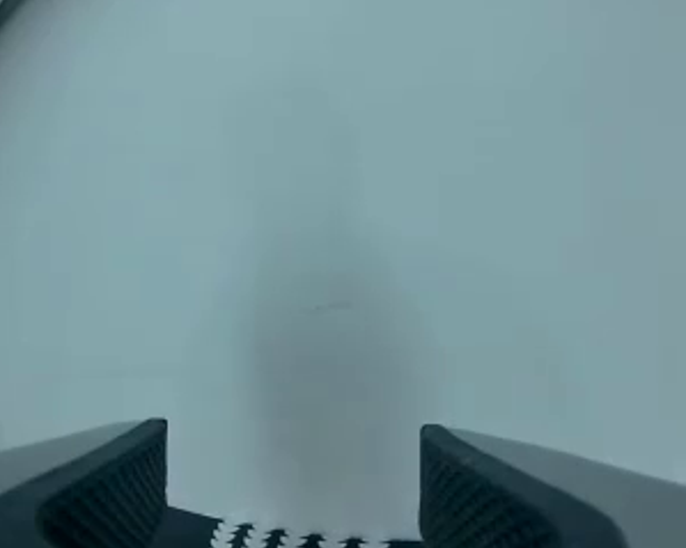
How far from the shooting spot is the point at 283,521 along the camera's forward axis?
1.612ft

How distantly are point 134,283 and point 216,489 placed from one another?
1.380ft

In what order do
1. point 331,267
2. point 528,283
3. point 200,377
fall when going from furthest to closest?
point 200,377, point 331,267, point 528,283

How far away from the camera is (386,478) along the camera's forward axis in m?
0.452

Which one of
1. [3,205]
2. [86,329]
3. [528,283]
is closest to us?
[528,283]

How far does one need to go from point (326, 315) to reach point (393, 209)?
6.78 inches

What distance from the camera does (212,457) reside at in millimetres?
537

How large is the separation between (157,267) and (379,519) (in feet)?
1.853

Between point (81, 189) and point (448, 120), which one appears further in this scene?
point (81, 189)

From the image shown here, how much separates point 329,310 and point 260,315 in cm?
11.2

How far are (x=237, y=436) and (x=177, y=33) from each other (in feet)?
2.712

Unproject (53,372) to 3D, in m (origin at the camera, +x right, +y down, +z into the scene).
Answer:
(-0.734, 0.263, 0.697)

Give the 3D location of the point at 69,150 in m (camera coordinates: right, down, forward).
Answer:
(-0.702, -0.326, 0.709)

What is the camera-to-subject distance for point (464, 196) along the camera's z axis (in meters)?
0.440

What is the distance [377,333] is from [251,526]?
0.392m

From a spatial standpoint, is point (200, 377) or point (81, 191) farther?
point (81, 191)

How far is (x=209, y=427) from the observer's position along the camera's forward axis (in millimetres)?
541

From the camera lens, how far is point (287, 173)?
516 millimetres

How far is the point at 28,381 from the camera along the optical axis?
74.3cm

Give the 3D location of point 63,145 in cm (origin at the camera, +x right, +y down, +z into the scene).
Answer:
(-74.4, -35.0, 72.3)

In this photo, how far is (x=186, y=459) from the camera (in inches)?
21.80

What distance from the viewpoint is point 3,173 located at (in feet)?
2.804
